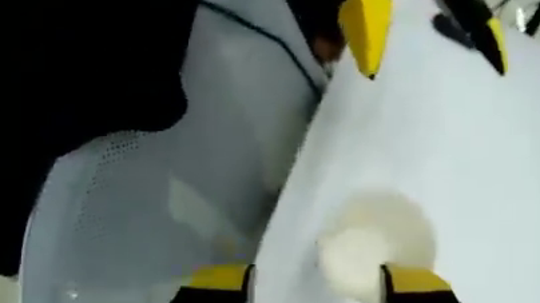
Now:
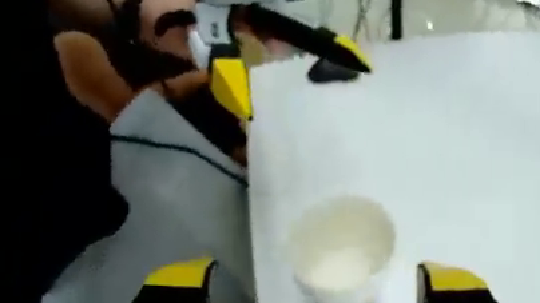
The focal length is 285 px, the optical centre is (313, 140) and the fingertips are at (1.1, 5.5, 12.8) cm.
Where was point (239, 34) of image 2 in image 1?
out of view
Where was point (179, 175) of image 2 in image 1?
[258, 63]
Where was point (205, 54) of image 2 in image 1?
out of view
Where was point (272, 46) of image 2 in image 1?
out of view
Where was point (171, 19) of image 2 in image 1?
out of view
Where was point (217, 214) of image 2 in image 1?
[278, 117]
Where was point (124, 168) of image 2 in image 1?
[201, 39]
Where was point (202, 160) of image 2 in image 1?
[287, 55]
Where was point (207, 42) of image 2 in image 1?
out of view
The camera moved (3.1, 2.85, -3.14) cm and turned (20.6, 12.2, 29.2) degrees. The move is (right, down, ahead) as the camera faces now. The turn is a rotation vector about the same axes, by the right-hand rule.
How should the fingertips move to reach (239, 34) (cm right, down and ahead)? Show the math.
Same point in image 1: out of view, so can't triangulate
Depth by eye ≈ 27.6 cm
Right of the camera ≈ -7.8 cm
Down from the camera ≈ -11.2 cm
Offset = (right, down, depth) - fingertips = (-7.8, -11.2, 27.6) - (1.1, 5.5, 12.8) = (-8.9, -16.7, 14.8) cm
Between the fingers? no
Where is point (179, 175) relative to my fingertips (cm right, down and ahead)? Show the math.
Same point in image 1: (258, 63)
Lens distortion: too large to triangulate
Depth by eye ≈ 27.9 cm
Right of the camera ≈ -14.4 cm
Down from the camera ≈ 3.7 cm
Offset = (right, down, depth) - fingertips = (-14.4, 3.7, 27.9) - (1.1, 5.5, 12.8) = (-15.5, -1.8, 15.1) cm
Between the fingers? no
